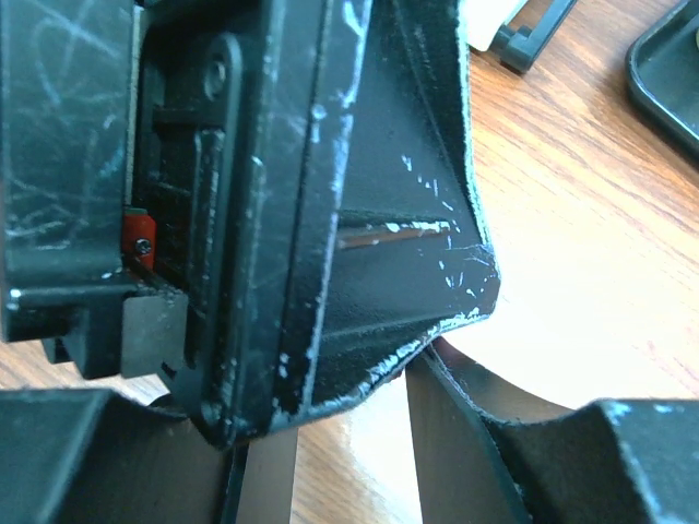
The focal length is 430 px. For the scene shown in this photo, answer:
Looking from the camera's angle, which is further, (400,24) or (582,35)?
(582,35)

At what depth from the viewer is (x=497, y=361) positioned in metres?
0.254

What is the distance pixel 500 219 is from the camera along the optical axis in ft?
0.921

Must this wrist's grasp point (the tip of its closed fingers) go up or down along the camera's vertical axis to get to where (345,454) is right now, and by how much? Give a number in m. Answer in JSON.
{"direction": "down", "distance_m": 0.083}

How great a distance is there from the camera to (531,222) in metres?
0.283

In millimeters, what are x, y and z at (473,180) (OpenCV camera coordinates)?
(24, -18, 90)

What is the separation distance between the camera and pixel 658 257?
0.284 m

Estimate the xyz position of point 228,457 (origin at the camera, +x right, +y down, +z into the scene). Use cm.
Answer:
(-1.8, 2.7, 6.0)

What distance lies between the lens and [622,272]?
279 millimetres

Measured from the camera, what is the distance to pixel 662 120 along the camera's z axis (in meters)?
0.297

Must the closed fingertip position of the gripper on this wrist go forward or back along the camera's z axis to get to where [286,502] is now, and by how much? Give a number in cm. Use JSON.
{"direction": "back", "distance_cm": 4.7}

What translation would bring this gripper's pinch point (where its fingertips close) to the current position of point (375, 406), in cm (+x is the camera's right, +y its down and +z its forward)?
(1.1, 5.9, 9.1)

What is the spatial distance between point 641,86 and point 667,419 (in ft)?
1.122

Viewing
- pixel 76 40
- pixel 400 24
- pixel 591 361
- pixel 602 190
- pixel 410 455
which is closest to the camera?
pixel 76 40

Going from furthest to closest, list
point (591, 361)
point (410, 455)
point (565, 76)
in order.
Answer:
point (565, 76)
point (591, 361)
point (410, 455)

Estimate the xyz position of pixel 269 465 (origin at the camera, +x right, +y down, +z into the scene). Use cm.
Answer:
(-1.7, 3.8, 8.2)

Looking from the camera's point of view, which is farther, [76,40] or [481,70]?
[481,70]

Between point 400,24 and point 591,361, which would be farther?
point 591,361

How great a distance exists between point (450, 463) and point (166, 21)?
0.253 ft

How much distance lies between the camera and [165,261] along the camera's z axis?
6.2cm

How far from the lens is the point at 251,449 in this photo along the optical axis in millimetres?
72

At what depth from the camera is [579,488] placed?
0.120ft

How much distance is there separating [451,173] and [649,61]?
0.353 metres

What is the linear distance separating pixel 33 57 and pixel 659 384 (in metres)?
0.320

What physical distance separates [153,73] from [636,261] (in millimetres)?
309

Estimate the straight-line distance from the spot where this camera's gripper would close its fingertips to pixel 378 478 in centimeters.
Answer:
12.5

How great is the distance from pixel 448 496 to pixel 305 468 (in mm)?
175
